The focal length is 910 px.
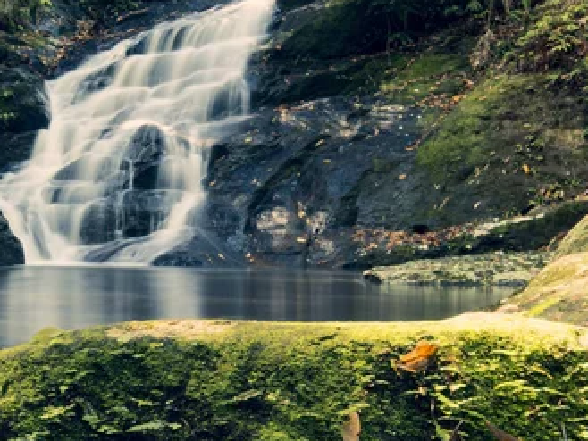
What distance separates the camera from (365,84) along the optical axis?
22.5 meters

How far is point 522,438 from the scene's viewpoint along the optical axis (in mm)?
2554

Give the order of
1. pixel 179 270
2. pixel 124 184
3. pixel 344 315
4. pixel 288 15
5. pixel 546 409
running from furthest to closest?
pixel 288 15 → pixel 124 184 → pixel 179 270 → pixel 344 315 → pixel 546 409

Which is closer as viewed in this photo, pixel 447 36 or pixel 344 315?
pixel 344 315

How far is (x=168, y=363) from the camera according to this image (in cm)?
292

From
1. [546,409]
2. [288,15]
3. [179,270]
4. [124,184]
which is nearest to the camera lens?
[546,409]

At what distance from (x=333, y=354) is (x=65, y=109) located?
21603 millimetres

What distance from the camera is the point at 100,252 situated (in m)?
19.4

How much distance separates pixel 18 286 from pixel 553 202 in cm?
1012

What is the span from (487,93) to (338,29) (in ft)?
16.5

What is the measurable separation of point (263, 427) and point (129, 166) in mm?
18622

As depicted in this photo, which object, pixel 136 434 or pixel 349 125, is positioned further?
pixel 349 125

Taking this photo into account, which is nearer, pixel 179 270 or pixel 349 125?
pixel 179 270

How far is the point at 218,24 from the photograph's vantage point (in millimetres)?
25692

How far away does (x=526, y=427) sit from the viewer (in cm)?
257

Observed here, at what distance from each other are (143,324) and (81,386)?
35cm

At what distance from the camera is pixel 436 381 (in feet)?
8.92

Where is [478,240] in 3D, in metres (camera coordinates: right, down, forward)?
(3.38, 0.37, 17.09)

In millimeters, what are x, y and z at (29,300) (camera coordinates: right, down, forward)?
(-3615, 1096, 12157)

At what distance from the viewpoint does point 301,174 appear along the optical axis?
20117 millimetres

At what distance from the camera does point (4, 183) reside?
2086 cm

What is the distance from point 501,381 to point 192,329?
1035mm

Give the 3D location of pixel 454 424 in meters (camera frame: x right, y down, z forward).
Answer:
(0.46, 0.58, 2.62)
